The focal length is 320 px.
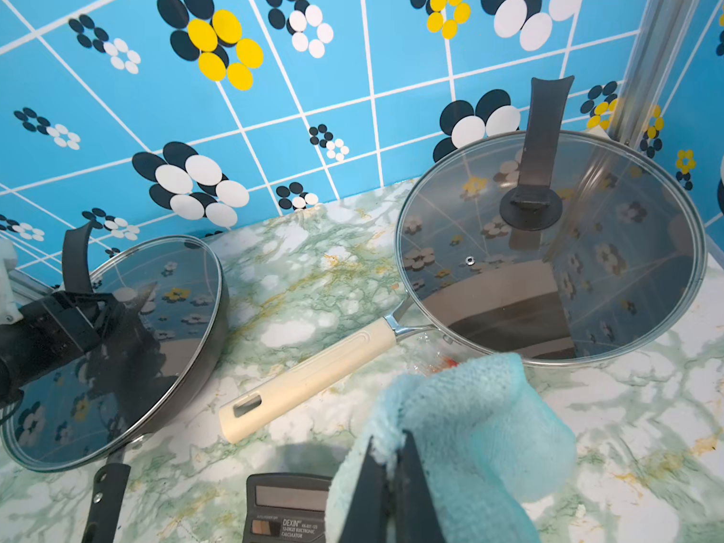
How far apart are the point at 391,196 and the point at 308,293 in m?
0.222

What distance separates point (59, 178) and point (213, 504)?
543 mm

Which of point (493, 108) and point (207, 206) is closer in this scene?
point (493, 108)

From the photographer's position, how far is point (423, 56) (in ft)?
1.448

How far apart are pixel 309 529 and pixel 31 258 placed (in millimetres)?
767

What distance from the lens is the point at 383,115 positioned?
0.501 metres

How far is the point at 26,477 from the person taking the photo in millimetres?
463

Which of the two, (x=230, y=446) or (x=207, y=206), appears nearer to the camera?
(x=230, y=446)

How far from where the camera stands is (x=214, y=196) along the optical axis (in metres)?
0.600

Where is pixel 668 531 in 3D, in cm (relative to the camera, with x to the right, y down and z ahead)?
(26.0, 20.7, 25.9)

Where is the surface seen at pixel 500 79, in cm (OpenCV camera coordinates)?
(20.8, -26.8, 46.7)

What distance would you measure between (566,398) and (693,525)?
12.2cm

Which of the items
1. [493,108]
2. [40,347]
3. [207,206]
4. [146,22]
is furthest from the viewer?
[207,206]

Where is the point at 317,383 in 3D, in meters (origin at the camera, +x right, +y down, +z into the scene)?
(-0.040, 0.098, 0.301)

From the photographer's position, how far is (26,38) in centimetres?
41.0

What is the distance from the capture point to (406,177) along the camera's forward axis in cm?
58.9

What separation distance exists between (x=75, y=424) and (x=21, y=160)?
402mm

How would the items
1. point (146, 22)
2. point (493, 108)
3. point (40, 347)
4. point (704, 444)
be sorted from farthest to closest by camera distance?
point (493, 108) > point (146, 22) > point (40, 347) > point (704, 444)

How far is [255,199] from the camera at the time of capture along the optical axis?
1.999 ft

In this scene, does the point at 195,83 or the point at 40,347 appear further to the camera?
the point at 195,83

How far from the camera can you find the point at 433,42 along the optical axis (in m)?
0.428

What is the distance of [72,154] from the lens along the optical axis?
0.523 meters

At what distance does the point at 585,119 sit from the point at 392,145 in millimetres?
324
